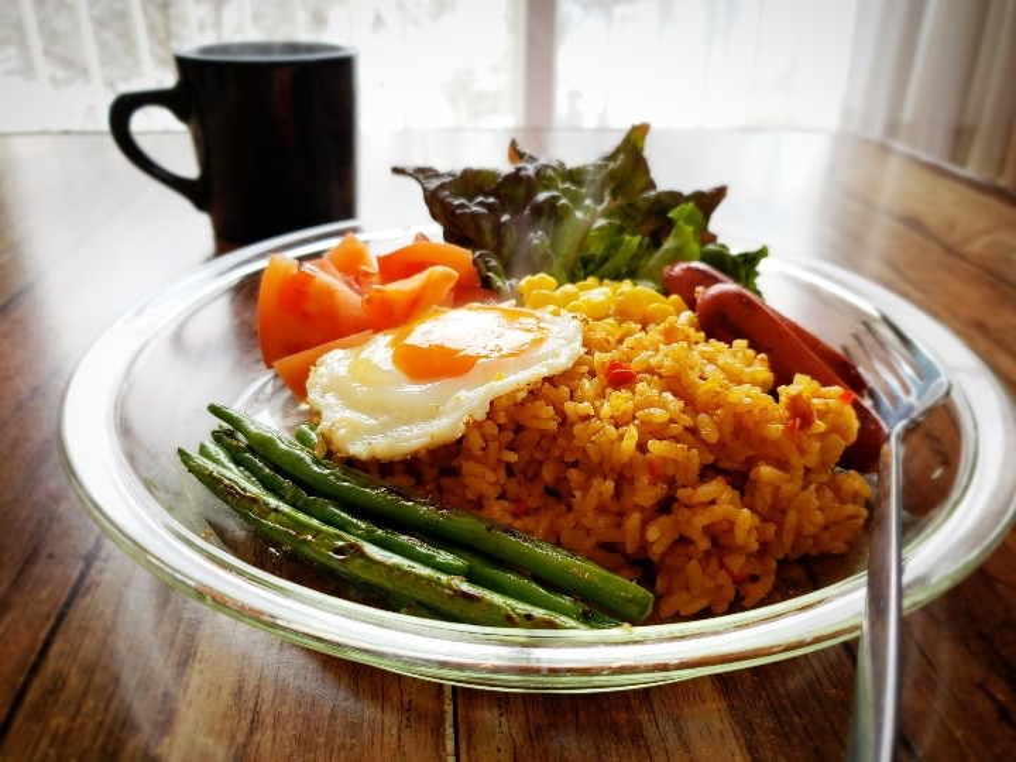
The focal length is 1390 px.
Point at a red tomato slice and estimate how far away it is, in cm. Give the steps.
Location: (304, 308)
Edges: (258, 312), (361, 304)
Apparent size = sqrt((361 - 258)^2 + (312 - 304)^2) = 103 px
Physical size ≈ 3.3 cm
Distance = focal length * physical size / apparent size = 1390 * 3.3 / 103 = 44.5 cm
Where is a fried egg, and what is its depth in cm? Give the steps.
Location: (435, 376)
Edges: (319, 415), (582, 322)
Apparent size = sqrt((582 - 319)^2 + (415 - 322)^2) = 279 px
Physical size ≈ 7.8 cm
Distance = focal length * physical size / apparent size = 1390 * 7.8 / 279 = 38.9 cm
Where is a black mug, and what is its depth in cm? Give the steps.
Location: (258, 136)
Edges: (112, 105), (354, 153)
Apparent size = sqrt((354 - 112)^2 + (153 - 105)^2) = 247 px
Physical size ≈ 10.2 cm
Distance = focal length * physical size / apparent size = 1390 * 10.2 / 247 = 57.4 cm
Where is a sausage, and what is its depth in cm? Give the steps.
Location: (711, 275)
Edges: (668, 265), (867, 383)
Apparent size = sqrt((867 - 668)^2 + (383 - 265)^2) = 231 px
Physical size ≈ 7.3 cm
Distance = focal length * physical size / apparent size = 1390 * 7.3 / 231 = 43.9 cm
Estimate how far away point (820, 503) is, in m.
0.378
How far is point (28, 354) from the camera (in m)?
0.494
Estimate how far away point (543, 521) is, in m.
0.376
